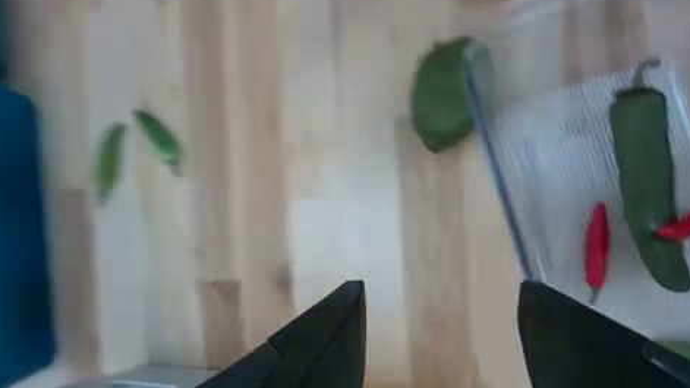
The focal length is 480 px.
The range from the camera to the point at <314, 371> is 6.6 cm.
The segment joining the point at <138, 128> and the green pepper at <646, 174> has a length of 38.3 cm.
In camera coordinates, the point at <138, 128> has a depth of 41.5 cm.
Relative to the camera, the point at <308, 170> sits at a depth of 37.2 cm.
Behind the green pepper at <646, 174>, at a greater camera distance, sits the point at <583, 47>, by 4.8 cm.
